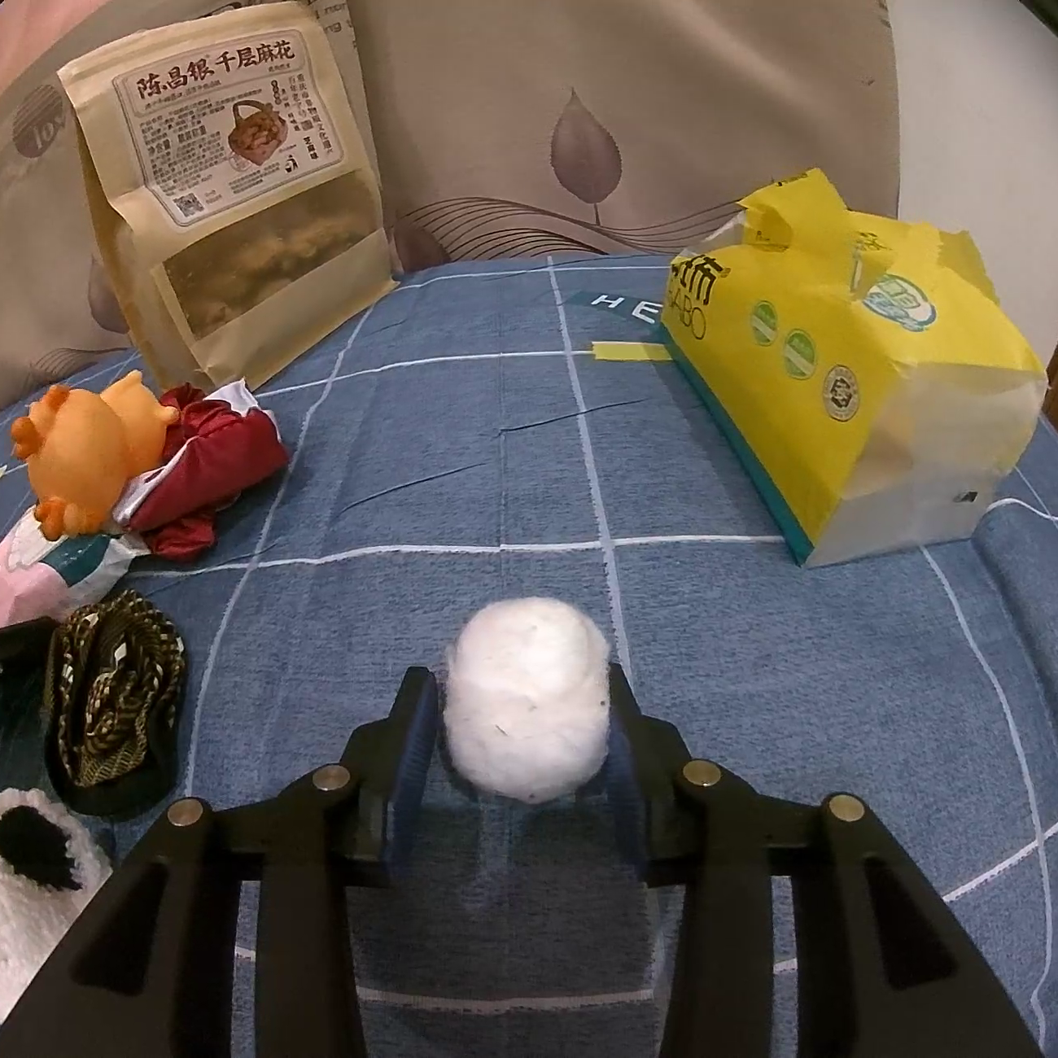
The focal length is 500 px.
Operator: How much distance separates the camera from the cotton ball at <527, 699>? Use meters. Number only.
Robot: 0.097
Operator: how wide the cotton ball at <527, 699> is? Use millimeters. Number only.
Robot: 35
